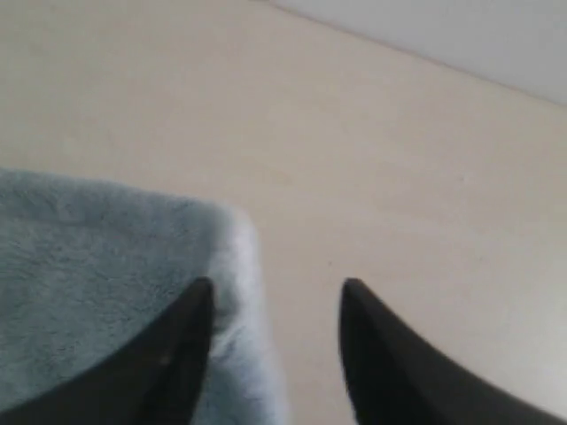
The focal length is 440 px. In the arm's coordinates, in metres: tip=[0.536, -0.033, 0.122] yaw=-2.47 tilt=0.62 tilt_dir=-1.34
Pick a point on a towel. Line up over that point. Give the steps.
Towel: at (97, 257)
Where the gripper would land: (209, 293)
Offset right in the image ≈ -0.055 m
Offset up in the image ≈ 0.017 m
Image right, in the arm's axes = (cos(yaw), sin(yaw)) = (cos(-2.47), sin(-2.47)) = (-0.783, -0.622)
Image up, in the arm's axes = (-sin(yaw), cos(yaw)) = (0.622, -0.783)
Move = offset right × image right + offset up × image up = -0.055 × (-0.783, -0.622) + 0.017 × (0.622, -0.783) = (0.054, 0.021) m
Target = tip + move = (0.536, -0.033) + (0.054, 0.021) = (0.590, -0.012) m
Length of the move = √(0.054² + 0.021²) = 0.058 m
Already lined up (within 0.02 m)? 0.058 ≥ 0.02, so no
